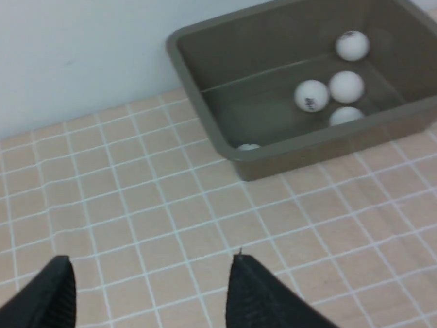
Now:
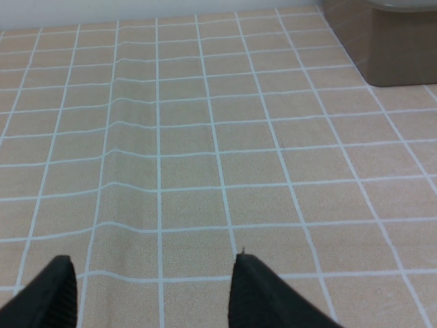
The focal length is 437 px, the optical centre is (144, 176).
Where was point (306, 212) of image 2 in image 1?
[210, 320]
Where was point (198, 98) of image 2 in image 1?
[119, 218]
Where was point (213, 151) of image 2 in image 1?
[139, 274]
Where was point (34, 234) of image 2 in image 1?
out of view
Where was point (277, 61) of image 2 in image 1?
[172, 163]
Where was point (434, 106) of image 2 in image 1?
[287, 195]
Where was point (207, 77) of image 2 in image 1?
[121, 190]
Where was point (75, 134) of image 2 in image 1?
[30, 278]
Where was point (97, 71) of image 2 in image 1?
[30, 199]
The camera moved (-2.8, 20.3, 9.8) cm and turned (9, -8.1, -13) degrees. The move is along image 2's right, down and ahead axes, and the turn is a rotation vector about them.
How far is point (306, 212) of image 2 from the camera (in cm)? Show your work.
Match in image 1: (210, 320)
Lens distortion: small
With the camera's turn undone = (210, 320) rotated by (-9, 8.1, 13) degrees = (235, 426)
Disparity in y = 426 - 212 = 214 px
Pixels from centre = 426 - 176 = 250 px
Depth = (focal length * move down - pixels from centre * move ahead) / disparity = (437 * 20.3 - 250 * 9.8) / 214 = (8871.1 - 2450) / 214 = 6421.1 / 214 = 30.0 cm
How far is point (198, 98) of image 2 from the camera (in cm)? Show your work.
Match in image 1: (119, 218)
Lens distortion: small
With the camera's turn undone = (119, 218) rotated by (-9, 8.1, 13) degrees = (164, 289)
Disparity in y = 289 - 98 = 191 px
Pixels from centre = 289 - 176 = 113 px
Depth = (focal length * move down - pixels from centre * move ahead) / disparity = (437 * 20.3 - 113 * 9.8) / 191 = (8871.1 - 1107.4) / 191 = 7763.7 / 191 = 40.6 cm
